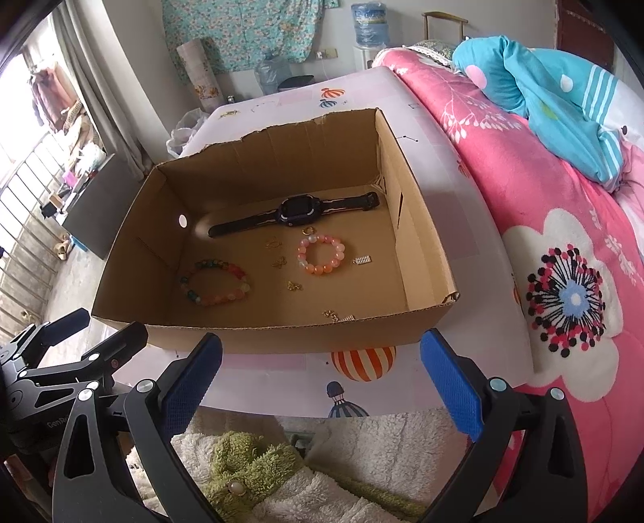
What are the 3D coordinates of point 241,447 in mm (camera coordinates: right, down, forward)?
(-79, 183, 191)

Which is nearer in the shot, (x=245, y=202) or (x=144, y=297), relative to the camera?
(x=144, y=297)

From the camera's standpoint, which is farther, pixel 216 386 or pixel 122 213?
pixel 122 213

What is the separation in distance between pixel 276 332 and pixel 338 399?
97 millimetres

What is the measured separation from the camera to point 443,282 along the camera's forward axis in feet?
0.42

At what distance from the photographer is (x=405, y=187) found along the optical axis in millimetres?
180

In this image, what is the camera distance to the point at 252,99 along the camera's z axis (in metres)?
0.61

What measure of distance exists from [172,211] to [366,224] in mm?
264

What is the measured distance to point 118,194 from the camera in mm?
1141

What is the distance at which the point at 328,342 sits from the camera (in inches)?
7.44

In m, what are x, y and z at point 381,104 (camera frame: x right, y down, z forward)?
(0.131, -0.340, 0.428)

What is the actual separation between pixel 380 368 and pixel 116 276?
0.917ft

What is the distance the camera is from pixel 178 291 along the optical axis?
28.5 centimetres

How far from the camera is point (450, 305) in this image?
12.3 centimetres

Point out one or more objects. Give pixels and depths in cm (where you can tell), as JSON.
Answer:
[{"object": "dark watch", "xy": [298, 209], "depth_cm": 29.5}, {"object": "open cardboard box", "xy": [133, 257], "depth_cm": 22.0}, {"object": "large multicolour bead bracelet", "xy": [213, 284]}, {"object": "pink flowered bed", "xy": [564, 241]}, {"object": "small pink-orange bead bracelet", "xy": [323, 254]}, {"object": "pink table", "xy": [442, 153], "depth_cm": 32.0}]

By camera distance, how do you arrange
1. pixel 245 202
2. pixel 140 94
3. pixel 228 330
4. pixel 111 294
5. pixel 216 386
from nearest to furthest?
pixel 228 330 < pixel 111 294 < pixel 216 386 < pixel 245 202 < pixel 140 94

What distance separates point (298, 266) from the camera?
27.2cm

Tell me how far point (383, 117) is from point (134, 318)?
335mm
